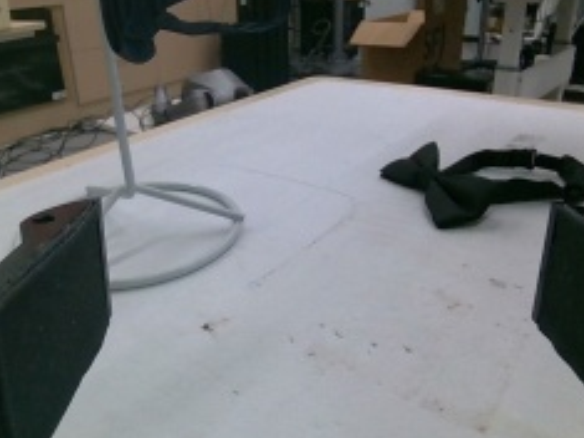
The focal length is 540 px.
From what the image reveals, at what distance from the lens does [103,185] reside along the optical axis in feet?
1.30

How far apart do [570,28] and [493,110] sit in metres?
2.35

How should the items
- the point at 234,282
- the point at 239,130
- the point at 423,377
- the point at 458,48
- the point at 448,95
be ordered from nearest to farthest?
the point at 423,377 < the point at 234,282 < the point at 239,130 < the point at 448,95 < the point at 458,48

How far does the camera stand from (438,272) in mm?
286

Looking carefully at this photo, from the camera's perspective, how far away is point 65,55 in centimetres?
265.9

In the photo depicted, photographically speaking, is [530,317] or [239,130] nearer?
[530,317]

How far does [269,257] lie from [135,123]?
253.1 centimetres

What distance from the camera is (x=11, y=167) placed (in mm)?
2261

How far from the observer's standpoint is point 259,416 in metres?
0.20

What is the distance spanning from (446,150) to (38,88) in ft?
8.66

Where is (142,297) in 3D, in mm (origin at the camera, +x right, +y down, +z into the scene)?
(-75, 39, 267)

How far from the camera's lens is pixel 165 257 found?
0.30 meters

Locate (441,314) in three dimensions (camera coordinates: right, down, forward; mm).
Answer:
(68, 44, 254)

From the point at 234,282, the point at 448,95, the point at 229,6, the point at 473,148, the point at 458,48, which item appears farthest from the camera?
the point at 229,6

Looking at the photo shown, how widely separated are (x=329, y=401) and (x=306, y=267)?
0.317 feet

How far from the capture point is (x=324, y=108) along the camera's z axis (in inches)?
23.22

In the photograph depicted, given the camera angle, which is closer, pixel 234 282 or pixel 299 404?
pixel 299 404

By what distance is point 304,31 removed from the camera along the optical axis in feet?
11.50

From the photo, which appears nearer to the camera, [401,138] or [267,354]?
[267,354]

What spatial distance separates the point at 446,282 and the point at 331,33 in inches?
136.68

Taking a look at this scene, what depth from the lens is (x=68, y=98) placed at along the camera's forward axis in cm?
274.2

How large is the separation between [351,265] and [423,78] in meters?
2.07

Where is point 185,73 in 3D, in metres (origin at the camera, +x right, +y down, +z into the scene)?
(-0.657, -0.890, 3.253)
